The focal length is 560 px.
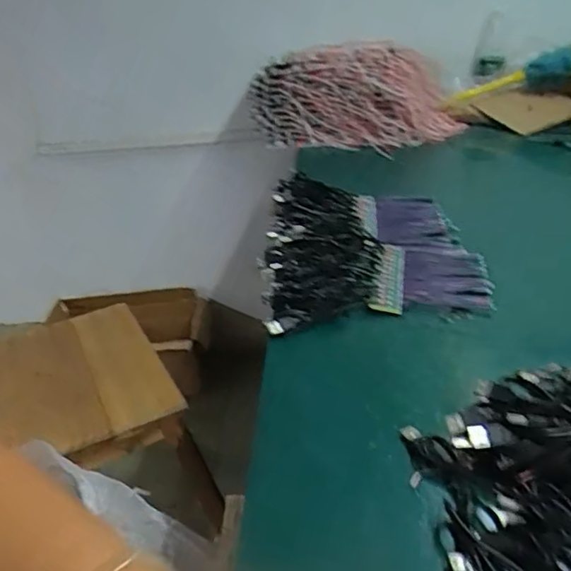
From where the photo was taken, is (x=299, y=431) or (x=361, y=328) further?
(x=361, y=328)

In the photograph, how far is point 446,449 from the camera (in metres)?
0.41

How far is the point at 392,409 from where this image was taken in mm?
470

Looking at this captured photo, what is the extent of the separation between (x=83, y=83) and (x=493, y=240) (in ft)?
3.57

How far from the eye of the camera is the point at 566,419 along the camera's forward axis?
1.257ft

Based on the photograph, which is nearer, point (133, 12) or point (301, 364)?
point (301, 364)

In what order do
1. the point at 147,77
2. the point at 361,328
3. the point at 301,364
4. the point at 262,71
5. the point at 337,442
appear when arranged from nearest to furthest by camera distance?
the point at 337,442 → the point at 301,364 → the point at 361,328 → the point at 262,71 → the point at 147,77

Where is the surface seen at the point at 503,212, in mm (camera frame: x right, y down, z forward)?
(488, -164, 1251)

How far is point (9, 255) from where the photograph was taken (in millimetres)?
1745

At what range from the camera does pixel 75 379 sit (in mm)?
890

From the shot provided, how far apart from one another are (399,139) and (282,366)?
2.455ft

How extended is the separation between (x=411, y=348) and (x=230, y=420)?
1.04 m

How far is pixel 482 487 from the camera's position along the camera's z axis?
1.253 ft

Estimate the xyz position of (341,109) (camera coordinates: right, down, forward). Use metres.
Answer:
(0.115, -0.360, 1.141)

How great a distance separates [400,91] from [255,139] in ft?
1.08

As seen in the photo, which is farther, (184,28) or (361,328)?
(184,28)

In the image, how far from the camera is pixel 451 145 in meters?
1.16

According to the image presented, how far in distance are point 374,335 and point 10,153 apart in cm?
141.0

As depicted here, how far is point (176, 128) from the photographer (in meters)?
1.37

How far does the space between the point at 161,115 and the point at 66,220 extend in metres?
0.55

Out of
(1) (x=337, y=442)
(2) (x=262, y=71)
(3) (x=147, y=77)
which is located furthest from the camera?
(3) (x=147, y=77)

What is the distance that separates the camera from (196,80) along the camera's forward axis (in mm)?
1209

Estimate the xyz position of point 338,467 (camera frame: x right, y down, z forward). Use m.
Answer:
(0.041, 0.139, 0.427)
